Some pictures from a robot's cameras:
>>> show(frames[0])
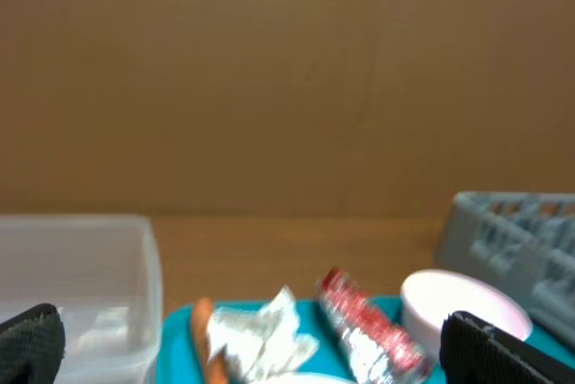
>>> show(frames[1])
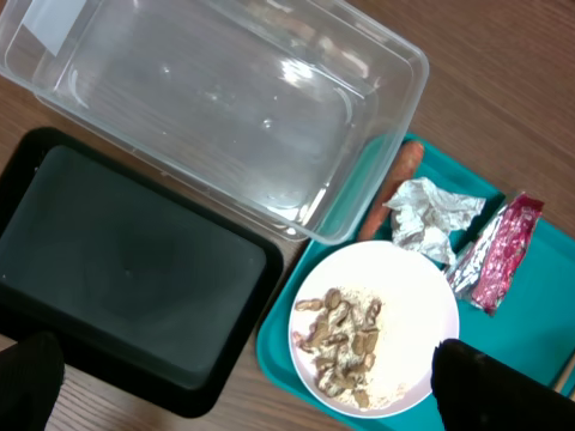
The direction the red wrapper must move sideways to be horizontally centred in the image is left.
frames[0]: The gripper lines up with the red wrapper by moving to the right.
